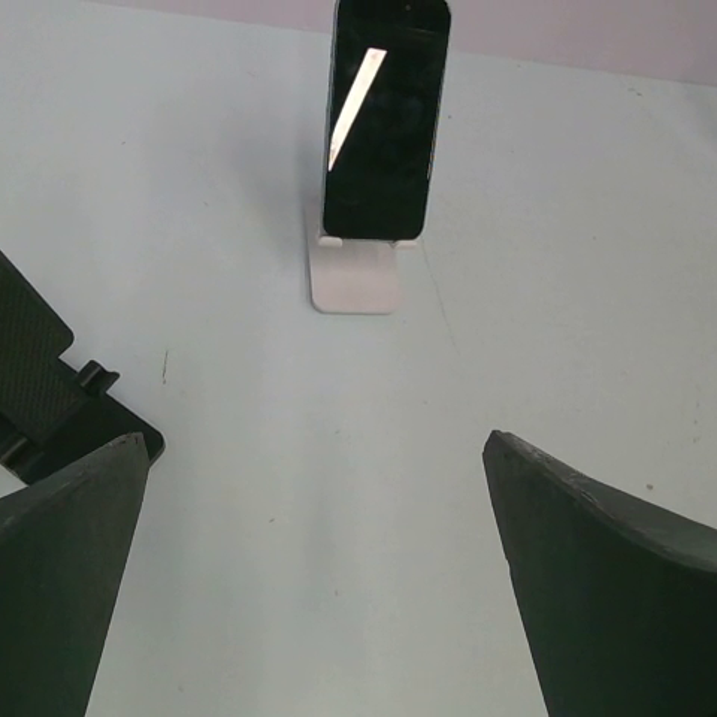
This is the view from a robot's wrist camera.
### left/right distance from the fingertips to the small white stand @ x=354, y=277
(A) right 2.8 cm
(B) left 2.8 cm
(A) right 2.8 cm

### Which way is the phone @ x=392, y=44 from the fingertips, left or right, and how far?
(A) left 4.5 cm
(B) right 4.5 cm
(B) right 4.5 cm

